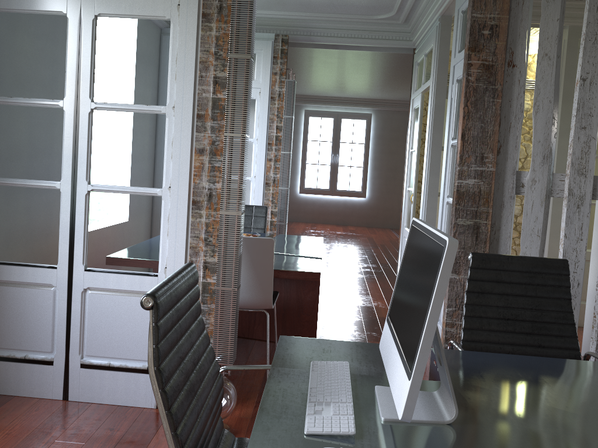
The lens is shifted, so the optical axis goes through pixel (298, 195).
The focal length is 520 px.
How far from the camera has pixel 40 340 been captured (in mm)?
2803

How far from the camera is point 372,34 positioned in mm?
5892

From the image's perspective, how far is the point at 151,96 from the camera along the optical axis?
2700 millimetres

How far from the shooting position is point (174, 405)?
1256 millimetres

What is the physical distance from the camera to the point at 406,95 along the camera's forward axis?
36.7 feet

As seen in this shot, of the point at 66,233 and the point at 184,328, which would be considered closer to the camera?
the point at 184,328

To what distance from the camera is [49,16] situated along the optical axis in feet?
8.89

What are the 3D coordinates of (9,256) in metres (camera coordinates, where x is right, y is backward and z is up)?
(-1.57, -2.79, -0.33)

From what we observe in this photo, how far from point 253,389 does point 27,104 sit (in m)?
2.04

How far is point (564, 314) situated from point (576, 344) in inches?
5.0

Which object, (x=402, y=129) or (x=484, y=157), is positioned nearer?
(x=484, y=157)

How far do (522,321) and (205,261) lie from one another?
5.02 ft

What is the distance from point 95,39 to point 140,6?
0.30m

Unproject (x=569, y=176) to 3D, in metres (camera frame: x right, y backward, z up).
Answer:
(1.31, -2.52, 0.09)

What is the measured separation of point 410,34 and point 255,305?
396 centimetres

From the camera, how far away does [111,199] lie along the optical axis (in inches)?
108

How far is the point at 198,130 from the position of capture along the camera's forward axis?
2.66m

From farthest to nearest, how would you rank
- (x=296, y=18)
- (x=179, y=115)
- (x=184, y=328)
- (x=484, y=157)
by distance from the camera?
1. (x=296, y=18)
2. (x=179, y=115)
3. (x=484, y=157)
4. (x=184, y=328)

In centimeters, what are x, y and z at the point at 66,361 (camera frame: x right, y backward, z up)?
(-125, -279, -90)

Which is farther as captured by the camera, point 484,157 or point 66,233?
point 66,233

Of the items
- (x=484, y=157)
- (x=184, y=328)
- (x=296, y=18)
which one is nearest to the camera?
(x=184, y=328)

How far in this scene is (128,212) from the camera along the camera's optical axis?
9.00 feet

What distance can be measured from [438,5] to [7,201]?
3.66m
